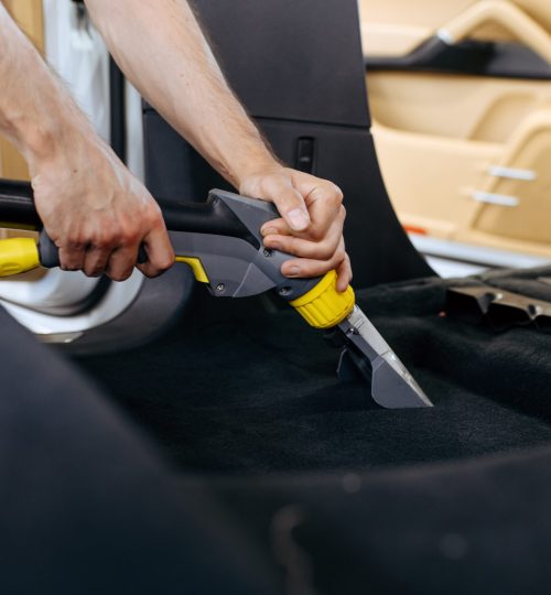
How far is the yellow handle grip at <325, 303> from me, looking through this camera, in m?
1.13 m
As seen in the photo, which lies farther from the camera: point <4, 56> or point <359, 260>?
Point <359, 260>
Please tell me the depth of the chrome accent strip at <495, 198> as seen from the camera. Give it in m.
2.44 m
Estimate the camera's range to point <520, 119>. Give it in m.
2.47 m
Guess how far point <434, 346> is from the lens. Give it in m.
1.34 m
